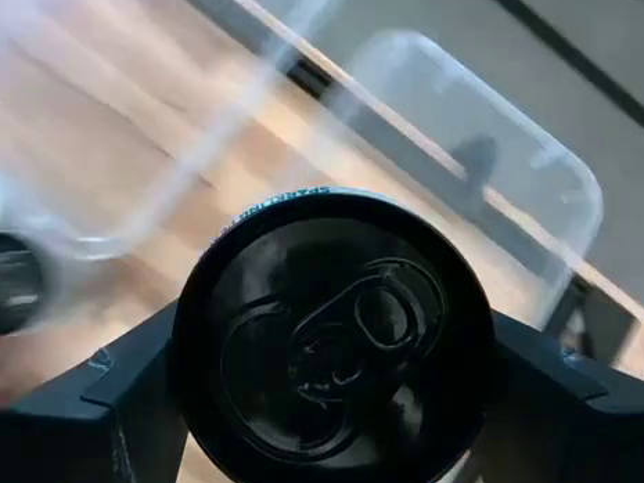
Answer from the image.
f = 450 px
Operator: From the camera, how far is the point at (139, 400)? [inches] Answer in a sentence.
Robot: The point at (139, 400) has a depth from the camera of 2.5 inches.
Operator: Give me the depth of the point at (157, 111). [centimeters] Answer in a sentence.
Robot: The point at (157, 111) has a depth from the camera of 39.3 centimeters.
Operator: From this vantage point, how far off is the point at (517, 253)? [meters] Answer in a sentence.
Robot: The point at (517, 253) lies at roughly 0.469 meters from the camera.
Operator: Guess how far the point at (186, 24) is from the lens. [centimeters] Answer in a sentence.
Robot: In this image, the depth of the point at (186, 24) is roughly 40.8 centimeters.
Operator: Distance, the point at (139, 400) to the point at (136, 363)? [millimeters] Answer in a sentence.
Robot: The 3D distance between the point at (139, 400) and the point at (136, 363) comes to 7 millimeters.
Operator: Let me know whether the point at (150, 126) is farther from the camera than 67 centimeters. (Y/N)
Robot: N
